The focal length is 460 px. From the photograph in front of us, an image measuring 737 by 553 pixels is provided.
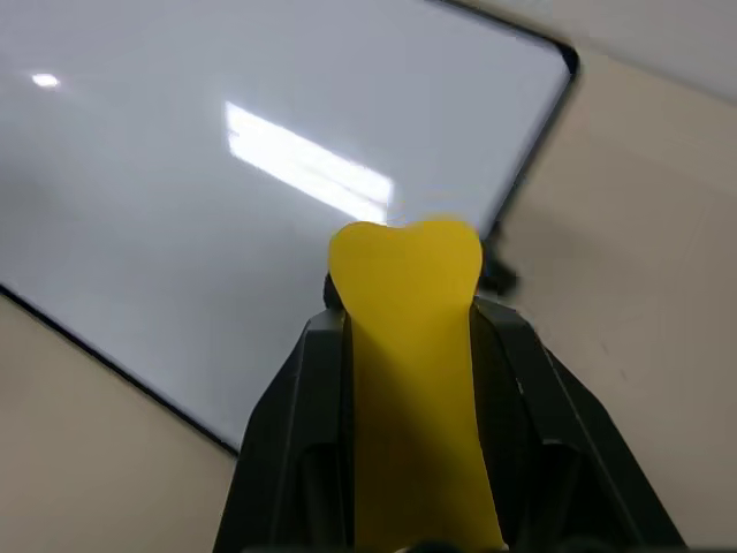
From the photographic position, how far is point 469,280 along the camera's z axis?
98 millimetres

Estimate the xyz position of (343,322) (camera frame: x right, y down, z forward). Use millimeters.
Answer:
(-3, 9, 85)

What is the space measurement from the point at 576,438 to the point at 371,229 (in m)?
0.06

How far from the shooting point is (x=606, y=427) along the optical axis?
0.06m

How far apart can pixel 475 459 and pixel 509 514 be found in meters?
0.01

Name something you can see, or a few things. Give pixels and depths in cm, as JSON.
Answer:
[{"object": "eraser", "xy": [409, 379], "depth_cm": 8.8}]

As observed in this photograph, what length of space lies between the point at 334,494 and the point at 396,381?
0.03 meters

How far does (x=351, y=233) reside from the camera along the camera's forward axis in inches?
3.99

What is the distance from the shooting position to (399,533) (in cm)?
8.0

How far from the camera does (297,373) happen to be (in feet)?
0.23

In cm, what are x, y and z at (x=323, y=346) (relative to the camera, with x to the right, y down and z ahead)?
(-0.7, 1.2, 7.6)

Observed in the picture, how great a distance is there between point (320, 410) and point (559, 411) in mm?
34

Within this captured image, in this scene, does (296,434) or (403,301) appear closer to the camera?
(296,434)

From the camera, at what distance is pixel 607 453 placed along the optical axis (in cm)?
6.2

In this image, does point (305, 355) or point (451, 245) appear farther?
point (451, 245)

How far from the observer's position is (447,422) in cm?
8.7

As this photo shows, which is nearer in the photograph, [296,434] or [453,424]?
[296,434]

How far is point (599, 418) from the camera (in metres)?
0.07
